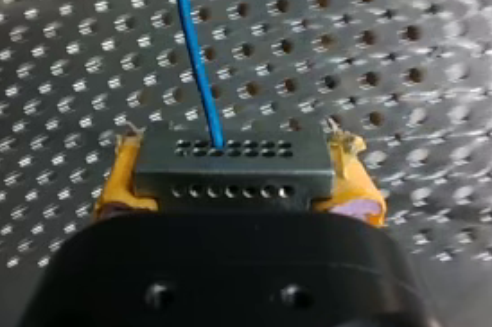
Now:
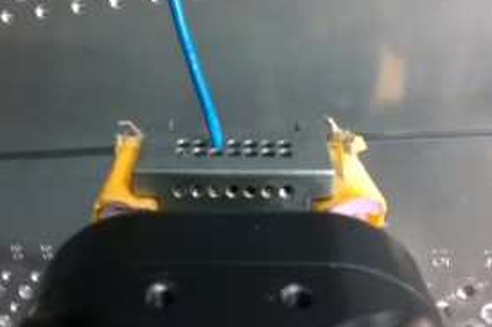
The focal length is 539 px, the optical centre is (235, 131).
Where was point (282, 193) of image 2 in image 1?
moved
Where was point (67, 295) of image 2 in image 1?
on the gripper
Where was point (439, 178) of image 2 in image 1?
out of view
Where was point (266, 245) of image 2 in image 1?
on the gripper
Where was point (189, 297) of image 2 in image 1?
on the gripper
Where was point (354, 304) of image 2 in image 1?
on the gripper
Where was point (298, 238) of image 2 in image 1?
on the gripper
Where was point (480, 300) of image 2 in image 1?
out of view
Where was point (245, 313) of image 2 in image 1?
on the gripper
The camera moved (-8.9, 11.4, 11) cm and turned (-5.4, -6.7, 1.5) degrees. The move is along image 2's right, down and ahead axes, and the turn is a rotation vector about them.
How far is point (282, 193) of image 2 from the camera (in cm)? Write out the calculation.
Match in image 1: it moved, so can't triangulate
Depth ≈ 11.4 cm
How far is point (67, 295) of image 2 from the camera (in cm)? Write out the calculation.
Match in image 1: it moves with the camera, so can't triangulate
Depth ≈ 7.4 cm
